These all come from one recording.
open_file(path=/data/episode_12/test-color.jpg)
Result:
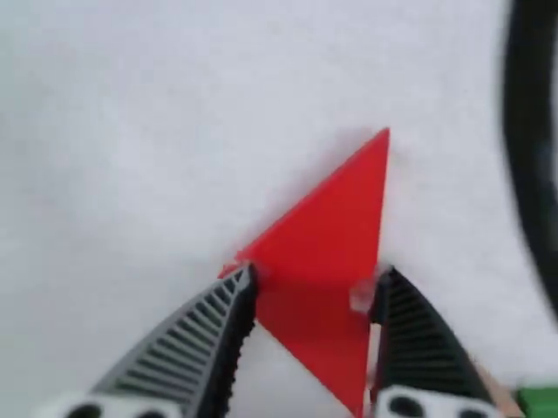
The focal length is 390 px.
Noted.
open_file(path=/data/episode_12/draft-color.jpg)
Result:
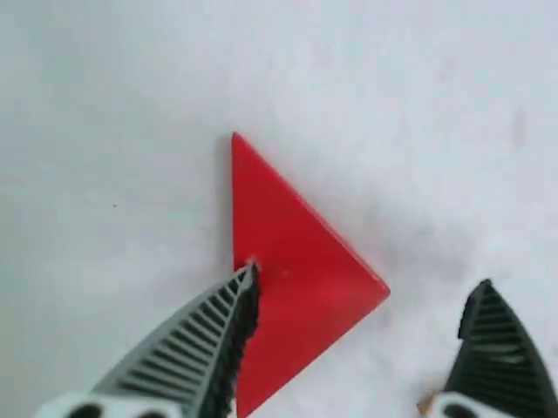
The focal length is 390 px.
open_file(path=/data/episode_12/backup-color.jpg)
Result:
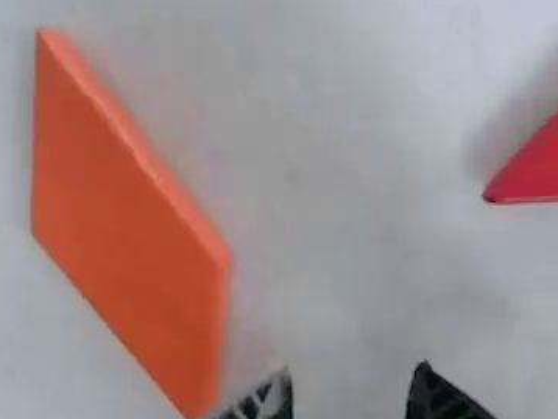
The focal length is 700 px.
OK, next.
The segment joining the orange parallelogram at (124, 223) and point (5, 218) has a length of 1 inch.
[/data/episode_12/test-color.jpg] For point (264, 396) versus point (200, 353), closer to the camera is point (200, 353).
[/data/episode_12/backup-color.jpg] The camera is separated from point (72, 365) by 6 inches.
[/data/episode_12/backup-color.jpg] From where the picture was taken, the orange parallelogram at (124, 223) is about 5 inches away.
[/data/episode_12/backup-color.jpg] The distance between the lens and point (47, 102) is 5 inches.
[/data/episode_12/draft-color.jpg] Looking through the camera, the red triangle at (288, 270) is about 5 inches away.
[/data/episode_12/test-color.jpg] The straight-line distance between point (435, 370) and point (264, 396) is 4 inches.
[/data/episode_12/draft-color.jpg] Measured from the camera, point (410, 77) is 5 inches away.
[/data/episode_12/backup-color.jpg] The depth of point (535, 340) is 5 inches.
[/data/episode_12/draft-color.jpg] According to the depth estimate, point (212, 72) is 5 inches from the camera.
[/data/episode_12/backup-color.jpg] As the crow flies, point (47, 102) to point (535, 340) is 4 inches.
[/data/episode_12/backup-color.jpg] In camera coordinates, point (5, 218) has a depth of 5 inches.
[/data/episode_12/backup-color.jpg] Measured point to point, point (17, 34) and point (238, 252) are 2 inches apart.
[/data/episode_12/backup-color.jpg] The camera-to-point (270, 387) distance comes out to 5 inches.
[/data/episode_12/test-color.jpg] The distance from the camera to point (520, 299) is 5 inches.
